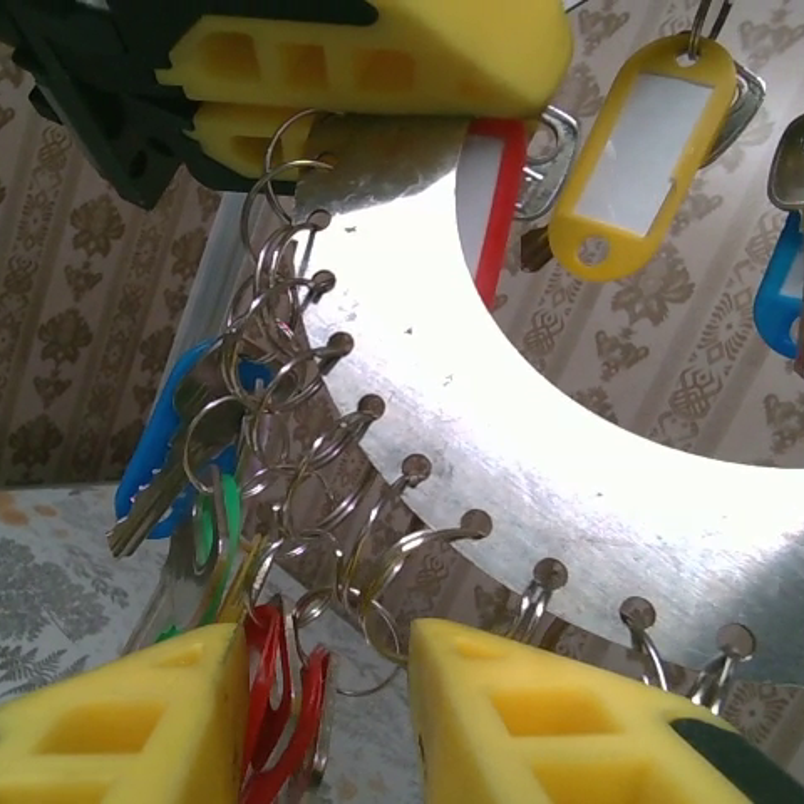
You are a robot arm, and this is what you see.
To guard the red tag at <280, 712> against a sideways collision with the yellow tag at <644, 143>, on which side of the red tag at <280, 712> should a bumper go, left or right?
right

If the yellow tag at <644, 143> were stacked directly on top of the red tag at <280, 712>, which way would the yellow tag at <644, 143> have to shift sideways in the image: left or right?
left

